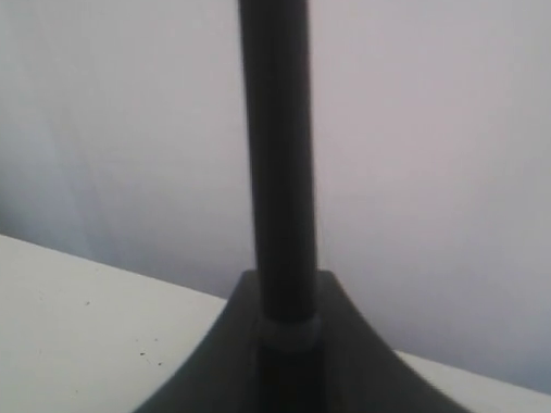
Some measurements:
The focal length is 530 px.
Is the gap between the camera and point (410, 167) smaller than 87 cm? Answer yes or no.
Yes
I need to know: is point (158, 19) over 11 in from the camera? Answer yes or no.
Yes
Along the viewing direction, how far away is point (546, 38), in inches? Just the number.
12.5
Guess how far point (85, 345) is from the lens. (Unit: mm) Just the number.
438
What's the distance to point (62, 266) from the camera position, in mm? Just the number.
535
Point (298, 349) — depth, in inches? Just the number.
3.5
